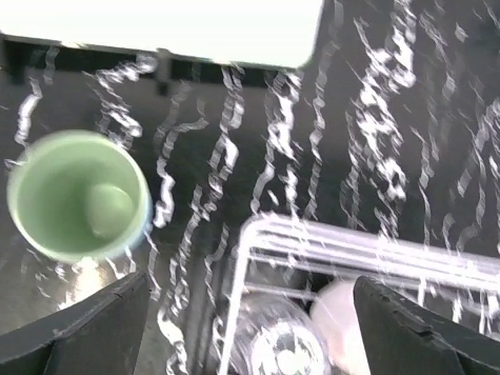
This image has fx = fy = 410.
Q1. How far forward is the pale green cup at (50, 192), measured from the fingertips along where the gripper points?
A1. ~11.2 cm

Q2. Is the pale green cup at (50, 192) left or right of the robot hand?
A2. Left

